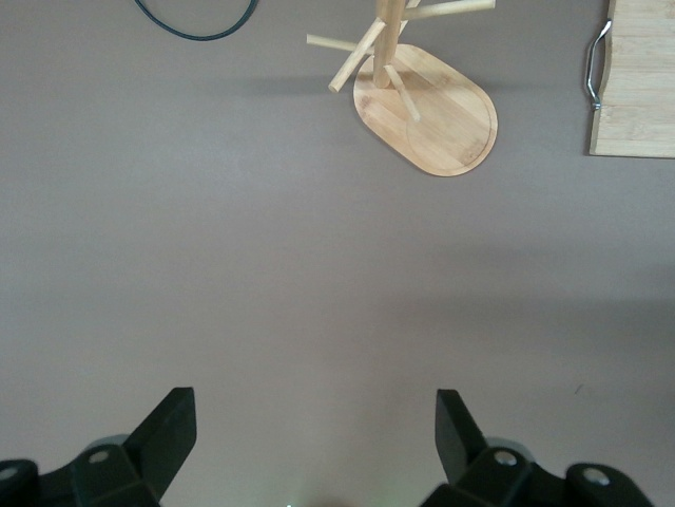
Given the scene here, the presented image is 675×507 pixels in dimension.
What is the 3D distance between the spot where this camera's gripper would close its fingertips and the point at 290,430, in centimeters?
56.9

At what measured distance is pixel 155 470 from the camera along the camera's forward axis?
0.120m

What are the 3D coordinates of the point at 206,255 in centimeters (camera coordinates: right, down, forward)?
(-21.2, -0.5, 64.2)

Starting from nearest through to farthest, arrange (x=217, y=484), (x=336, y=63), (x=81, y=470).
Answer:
(x=81, y=470), (x=336, y=63), (x=217, y=484)

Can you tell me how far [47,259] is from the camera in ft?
2.160

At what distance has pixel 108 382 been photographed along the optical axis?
0.687 meters

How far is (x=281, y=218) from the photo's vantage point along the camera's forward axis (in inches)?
24.68

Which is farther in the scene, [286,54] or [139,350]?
[139,350]

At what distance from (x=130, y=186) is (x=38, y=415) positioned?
0.438 meters

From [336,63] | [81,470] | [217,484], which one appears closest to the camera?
[81,470]

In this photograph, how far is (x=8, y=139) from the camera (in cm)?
63.1

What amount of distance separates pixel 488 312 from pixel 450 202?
180 millimetres

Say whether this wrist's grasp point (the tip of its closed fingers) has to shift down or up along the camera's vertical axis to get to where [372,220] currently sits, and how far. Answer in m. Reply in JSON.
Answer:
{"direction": "up", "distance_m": 0.119}

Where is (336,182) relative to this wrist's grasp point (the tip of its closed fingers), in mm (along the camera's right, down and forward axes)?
(4, -176, 450)

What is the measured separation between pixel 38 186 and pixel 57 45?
0.699 ft

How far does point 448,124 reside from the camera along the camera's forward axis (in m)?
0.584

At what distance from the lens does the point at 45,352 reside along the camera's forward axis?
684mm

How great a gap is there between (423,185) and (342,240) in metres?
0.146

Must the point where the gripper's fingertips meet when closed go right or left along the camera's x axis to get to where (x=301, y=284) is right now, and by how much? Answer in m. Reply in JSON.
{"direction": "left", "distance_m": 0.052}

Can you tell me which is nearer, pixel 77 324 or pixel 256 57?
pixel 256 57

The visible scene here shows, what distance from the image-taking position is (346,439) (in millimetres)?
679

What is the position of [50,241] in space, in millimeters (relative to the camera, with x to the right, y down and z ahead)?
(-469, -27, 653)

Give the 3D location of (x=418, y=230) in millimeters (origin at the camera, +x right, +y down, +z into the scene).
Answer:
(117, -41, 618)

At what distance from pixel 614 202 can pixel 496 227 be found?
174 mm

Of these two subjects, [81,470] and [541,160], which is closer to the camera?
[81,470]

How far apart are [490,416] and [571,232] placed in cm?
31.5

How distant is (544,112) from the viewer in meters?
0.582
